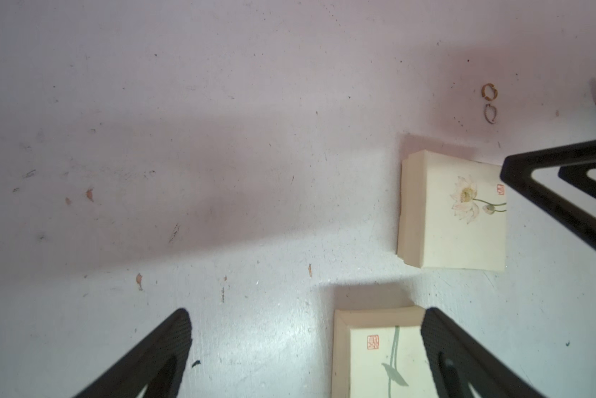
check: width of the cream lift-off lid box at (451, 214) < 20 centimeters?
yep
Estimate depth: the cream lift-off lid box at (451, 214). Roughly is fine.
19 centimeters
